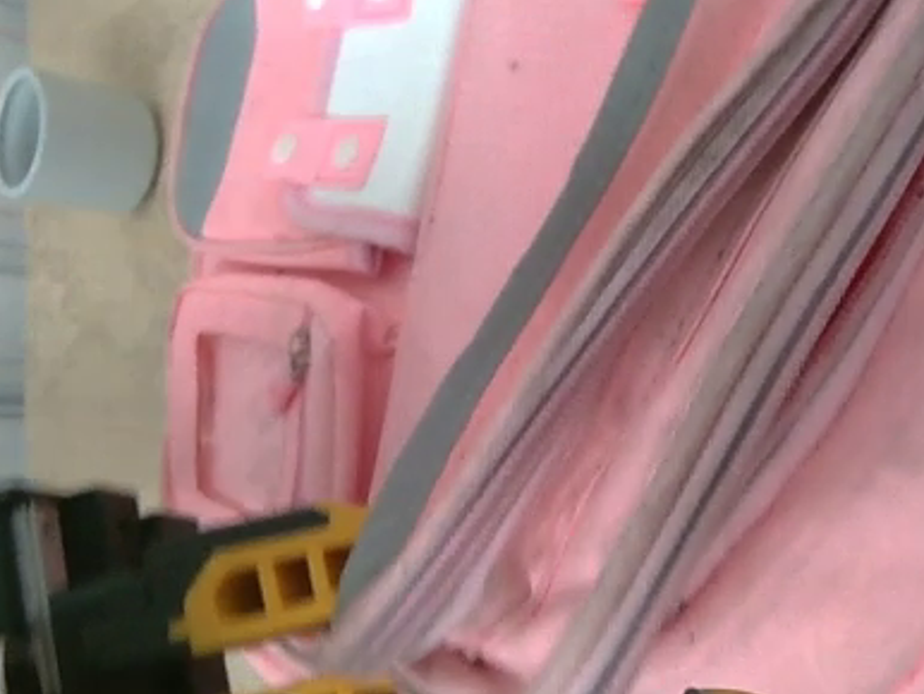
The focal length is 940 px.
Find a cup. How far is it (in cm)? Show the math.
Location: (75, 139)
Endpoints: (64, 206), (86, 81)
Size in the image = √((86 − 64)² + (206 − 81)²) = 127 px
True size ≈ 7.4 cm
Distance from the camera = focal length × true size ÷ size in the image = 940 × 7.4 ÷ 127 = 54.8 cm
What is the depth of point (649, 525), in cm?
14.5
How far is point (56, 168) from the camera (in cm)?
53.2
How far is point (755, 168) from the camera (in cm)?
16.0
